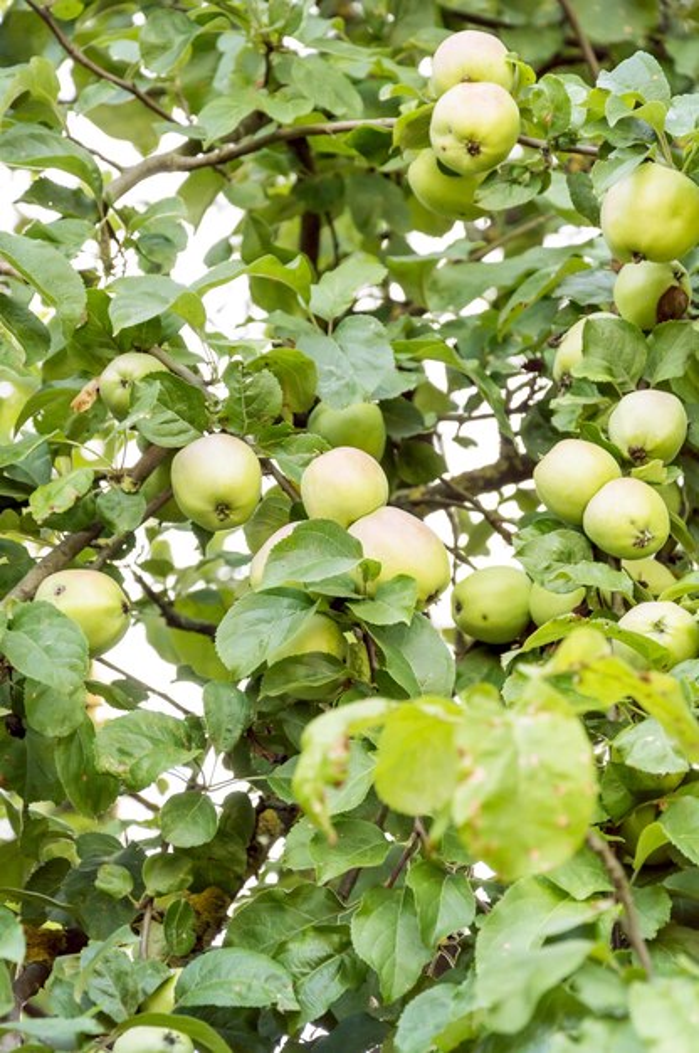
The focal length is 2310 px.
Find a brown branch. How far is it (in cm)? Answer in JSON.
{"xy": [231, 152], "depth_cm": 191.9}
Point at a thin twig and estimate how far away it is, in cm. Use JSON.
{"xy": [622, 899], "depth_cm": 117.0}
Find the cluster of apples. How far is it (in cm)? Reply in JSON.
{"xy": [466, 123], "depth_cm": 159.4}
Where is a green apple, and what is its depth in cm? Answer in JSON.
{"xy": [404, 550], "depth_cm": 148.5}
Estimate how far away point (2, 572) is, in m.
1.64
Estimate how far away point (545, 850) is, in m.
1.03
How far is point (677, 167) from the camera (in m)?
1.59
